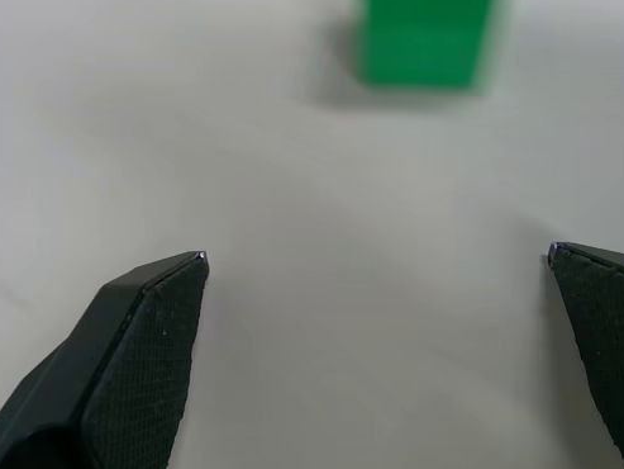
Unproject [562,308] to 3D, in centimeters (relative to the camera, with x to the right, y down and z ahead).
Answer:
(4.8, 1.4, 9.3)

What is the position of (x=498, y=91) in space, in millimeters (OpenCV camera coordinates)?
(45, -35, 120)

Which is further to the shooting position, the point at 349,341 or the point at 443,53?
the point at 443,53

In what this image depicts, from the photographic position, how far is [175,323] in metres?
0.086

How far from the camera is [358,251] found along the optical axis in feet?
0.340

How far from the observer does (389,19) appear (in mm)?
109

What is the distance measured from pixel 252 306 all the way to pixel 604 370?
0.211ft

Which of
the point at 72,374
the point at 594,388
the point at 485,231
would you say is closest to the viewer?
the point at 72,374

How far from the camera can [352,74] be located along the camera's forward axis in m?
0.129

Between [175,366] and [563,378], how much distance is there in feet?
0.223

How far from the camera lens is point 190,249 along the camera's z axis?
109 millimetres

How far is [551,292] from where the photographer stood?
95 mm

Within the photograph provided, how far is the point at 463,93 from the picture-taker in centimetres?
12.2

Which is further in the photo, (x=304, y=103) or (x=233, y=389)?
(x=304, y=103)

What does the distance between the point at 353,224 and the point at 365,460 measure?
0.153 feet

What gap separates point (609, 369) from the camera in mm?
78

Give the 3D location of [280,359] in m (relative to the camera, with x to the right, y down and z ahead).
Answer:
(-0.006, 0.023, 0.094)

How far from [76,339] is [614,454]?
0.281 ft

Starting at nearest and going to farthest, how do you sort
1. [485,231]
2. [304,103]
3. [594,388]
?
[594,388] < [485,231] < [304,103]

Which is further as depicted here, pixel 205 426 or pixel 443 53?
pixel 443 53

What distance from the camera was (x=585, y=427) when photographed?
81 mm

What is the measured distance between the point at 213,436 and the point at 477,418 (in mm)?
46
